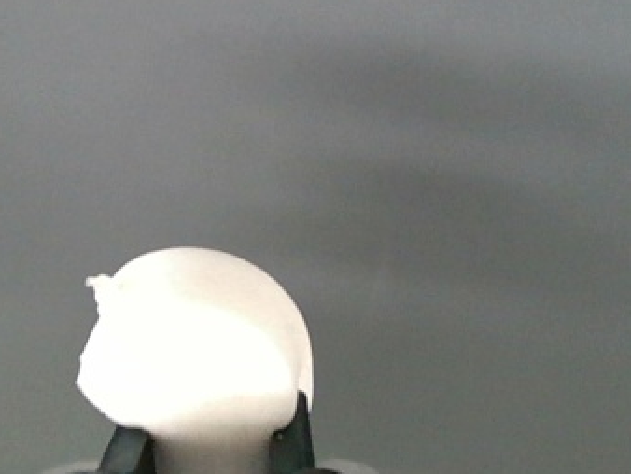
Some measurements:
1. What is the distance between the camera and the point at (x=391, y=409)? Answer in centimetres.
roughly 51.9 cm
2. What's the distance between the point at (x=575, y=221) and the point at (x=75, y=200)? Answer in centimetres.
roughly 30.7 cm
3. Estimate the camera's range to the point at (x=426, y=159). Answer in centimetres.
roughly 43.0 cm
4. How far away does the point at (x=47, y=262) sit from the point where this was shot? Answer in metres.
roughly 0.460 m
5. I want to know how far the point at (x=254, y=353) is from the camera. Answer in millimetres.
roughly 147 mm
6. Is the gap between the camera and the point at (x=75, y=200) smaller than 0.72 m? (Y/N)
Y
